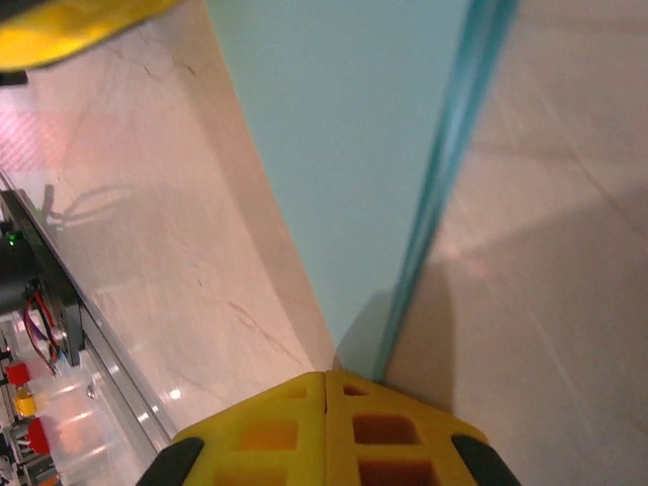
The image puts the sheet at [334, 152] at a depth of 3 in.
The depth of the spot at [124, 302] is 8 in.
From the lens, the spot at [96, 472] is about 15 in away.
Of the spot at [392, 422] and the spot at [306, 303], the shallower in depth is the spot at [392, 422].
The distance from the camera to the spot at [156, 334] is 7 in.
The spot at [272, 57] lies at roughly 3 in from the camera.
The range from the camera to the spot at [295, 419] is 3 in.
